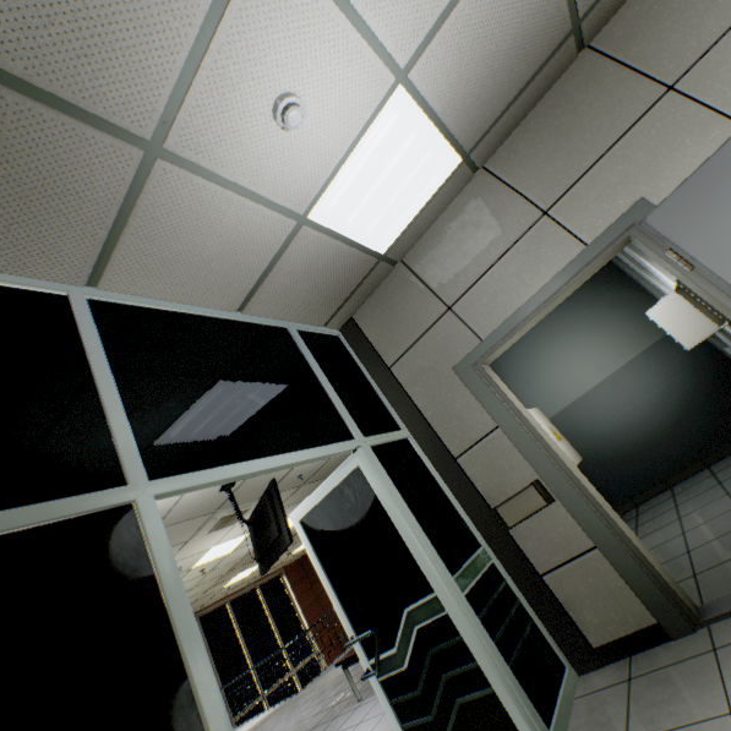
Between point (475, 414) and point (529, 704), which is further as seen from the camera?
point (475, 414)

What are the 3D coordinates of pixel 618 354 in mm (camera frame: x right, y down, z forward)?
(3720, -163, 5818)

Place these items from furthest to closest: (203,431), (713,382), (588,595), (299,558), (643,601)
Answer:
1. (299,558)
2. (713,382)
3. (588,595)
4. (643,601)
5. (203,431)

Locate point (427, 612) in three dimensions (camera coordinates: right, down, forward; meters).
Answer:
(0.39, 1.56, 2.49)

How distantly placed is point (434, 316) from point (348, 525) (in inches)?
72.9

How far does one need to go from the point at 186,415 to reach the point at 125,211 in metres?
1.10

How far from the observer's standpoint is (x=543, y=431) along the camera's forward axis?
3.02 meters

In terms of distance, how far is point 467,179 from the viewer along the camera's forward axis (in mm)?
3251

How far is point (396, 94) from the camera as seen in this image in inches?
90.2

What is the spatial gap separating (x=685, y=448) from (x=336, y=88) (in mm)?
6119

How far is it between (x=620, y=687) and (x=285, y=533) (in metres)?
3.63

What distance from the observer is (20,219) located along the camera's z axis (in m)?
1.74

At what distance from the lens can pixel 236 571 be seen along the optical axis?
1159 cm

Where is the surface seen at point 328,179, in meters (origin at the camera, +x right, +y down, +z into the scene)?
(-0.24, -1.20, 2.51)

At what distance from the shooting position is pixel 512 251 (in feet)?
10.1

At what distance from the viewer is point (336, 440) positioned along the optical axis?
2.78 m

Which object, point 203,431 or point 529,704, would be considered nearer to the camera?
point 203,431

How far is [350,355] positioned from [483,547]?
6.59ft

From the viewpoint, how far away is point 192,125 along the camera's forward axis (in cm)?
183

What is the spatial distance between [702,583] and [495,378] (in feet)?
6.48

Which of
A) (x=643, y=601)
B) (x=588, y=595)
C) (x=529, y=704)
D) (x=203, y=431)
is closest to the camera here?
(x=203, y=431)

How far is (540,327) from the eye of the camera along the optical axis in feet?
21.1

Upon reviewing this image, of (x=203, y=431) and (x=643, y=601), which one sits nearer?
(x=203, y=431)
